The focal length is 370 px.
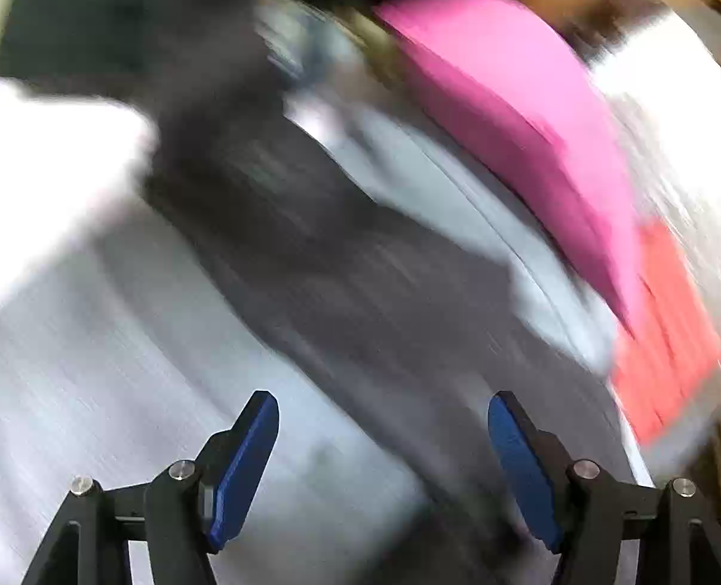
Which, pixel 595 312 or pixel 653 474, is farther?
pixel 653 474

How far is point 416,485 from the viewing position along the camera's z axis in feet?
0.657

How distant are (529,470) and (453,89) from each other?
0.743 feet

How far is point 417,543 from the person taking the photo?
182 mm

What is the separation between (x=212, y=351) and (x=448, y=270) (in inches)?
7.46

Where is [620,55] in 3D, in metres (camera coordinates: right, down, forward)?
(0.583, -0.551, 0.542)

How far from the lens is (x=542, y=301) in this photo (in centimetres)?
35.5

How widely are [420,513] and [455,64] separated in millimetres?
285

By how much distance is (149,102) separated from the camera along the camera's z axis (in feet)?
0.681

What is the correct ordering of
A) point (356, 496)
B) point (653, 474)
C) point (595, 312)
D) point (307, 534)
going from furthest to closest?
point (653, 474) → point (595, 312) → point (356, 496) → point (307, 534)

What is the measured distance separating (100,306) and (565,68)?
36.5 centimetres

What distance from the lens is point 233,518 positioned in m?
0.070

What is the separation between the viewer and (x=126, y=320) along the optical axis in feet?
0.514

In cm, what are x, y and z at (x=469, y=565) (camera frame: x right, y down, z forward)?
(7.1, 18.2, 18.6)

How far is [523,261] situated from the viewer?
13.81 inches

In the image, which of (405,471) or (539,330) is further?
(539,330)

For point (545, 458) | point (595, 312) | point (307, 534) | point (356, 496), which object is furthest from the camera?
point (595, 312)

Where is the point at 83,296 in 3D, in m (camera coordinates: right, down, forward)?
(-0.139, 0.001, 0.145)

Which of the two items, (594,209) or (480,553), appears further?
(594,209)

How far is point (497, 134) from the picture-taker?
0.240 m

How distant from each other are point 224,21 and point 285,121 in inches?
4.01

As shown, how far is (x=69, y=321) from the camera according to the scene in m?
0.135

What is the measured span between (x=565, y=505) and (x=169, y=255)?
21.1 cm
